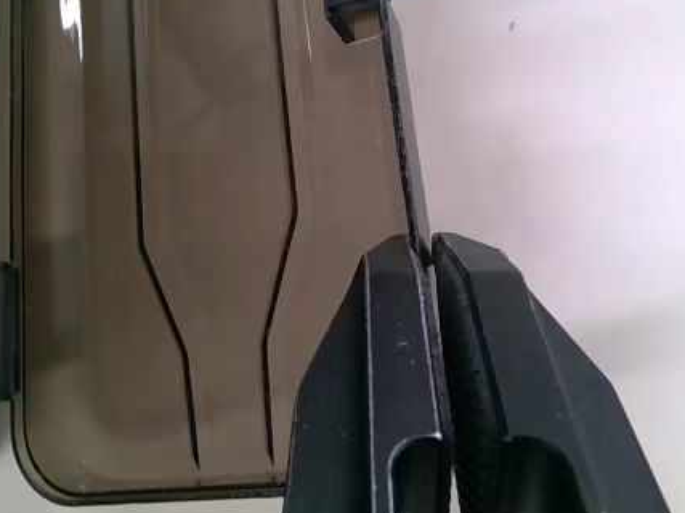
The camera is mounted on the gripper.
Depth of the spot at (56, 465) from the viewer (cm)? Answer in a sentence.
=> Along the camera's viewing axis, the spot at (56, 465) is 13.0 centimeters out.
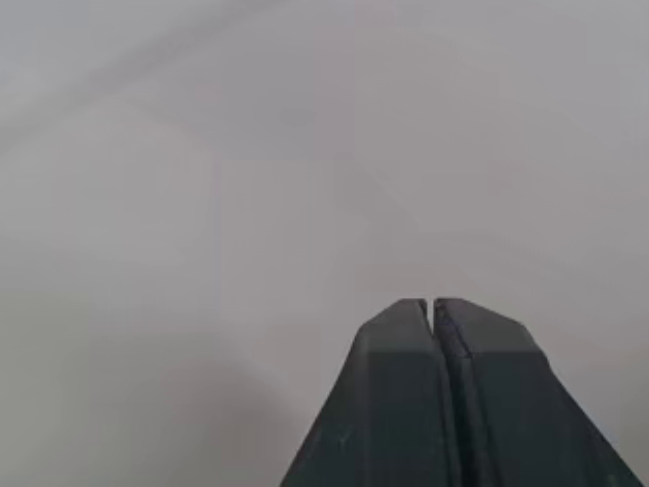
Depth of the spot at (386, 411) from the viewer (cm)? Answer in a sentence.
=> Along the camera's viewing axis, the spot at (386, 411) is 6.9 centimeters out.
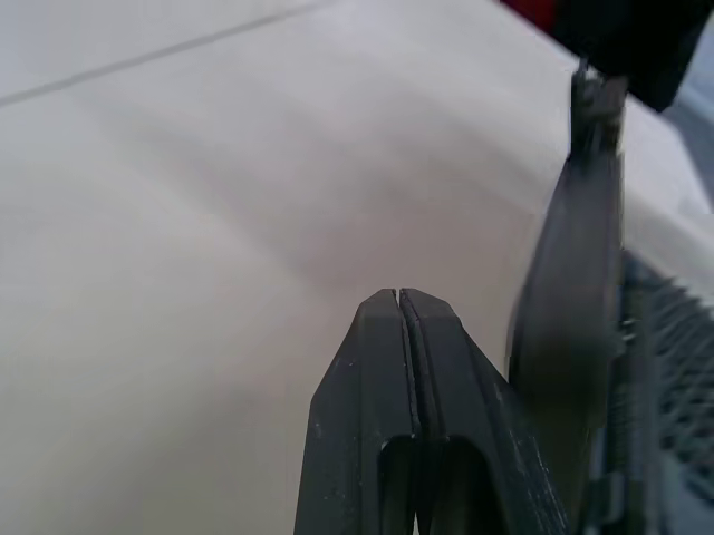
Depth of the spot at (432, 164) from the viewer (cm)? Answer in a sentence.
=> Along the camera's viewing axis, the spot at (432, 164) is 22.1 centimeters out.
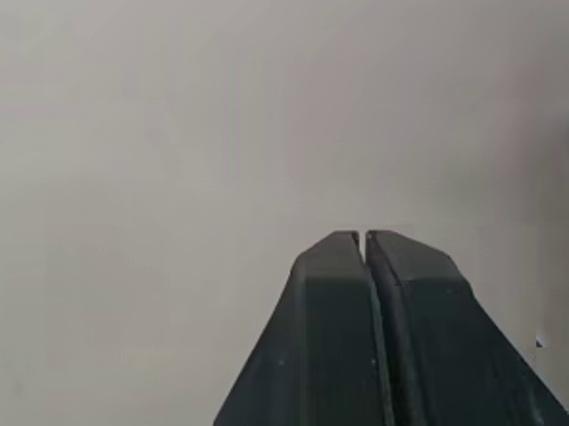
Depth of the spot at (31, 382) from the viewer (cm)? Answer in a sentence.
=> Along the camera's viewing axis, the spot at (31, 382) is 14.1 centimeters out.
